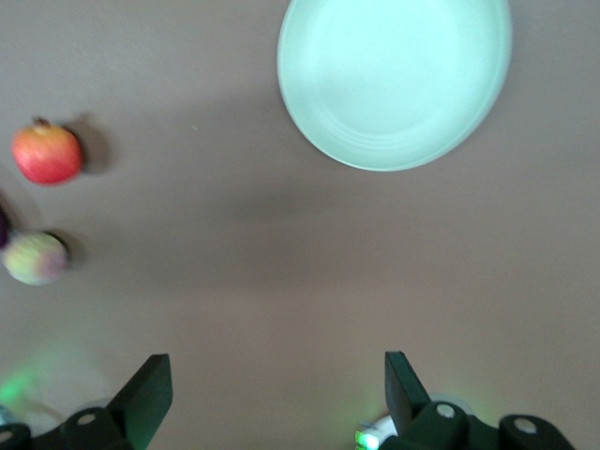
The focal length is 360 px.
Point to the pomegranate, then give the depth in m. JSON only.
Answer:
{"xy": [47, 155], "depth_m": 0.449}

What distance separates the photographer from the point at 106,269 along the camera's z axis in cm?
58.9

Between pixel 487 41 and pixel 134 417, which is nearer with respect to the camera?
pixel 134 417

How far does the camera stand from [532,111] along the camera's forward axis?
375mm

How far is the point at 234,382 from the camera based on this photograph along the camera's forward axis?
65.2cm

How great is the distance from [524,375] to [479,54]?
45.2cm

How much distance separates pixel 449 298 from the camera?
19.45 inches

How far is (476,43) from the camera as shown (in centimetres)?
35.1

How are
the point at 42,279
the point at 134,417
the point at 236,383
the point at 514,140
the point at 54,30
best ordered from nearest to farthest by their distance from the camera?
the point at 134,417, the point at 514,140, the point at 54,30, the point at 42,279, the point at 236,383

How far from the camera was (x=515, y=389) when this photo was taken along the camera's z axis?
543 mm

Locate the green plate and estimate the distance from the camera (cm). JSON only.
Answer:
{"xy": [394, 76], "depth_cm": 38.1}

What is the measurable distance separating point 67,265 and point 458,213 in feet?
2.00

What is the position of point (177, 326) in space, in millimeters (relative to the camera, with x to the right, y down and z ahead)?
(-212, 171, 616)

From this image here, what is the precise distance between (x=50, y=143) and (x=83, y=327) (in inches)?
14.55

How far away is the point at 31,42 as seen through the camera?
445 mm

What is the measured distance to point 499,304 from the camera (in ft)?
1.58

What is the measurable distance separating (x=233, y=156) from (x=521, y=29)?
33.5 cm

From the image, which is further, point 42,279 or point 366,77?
point 42,279

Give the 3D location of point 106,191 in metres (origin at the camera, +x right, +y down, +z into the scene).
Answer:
(-0.284, -0.050, 0.523)
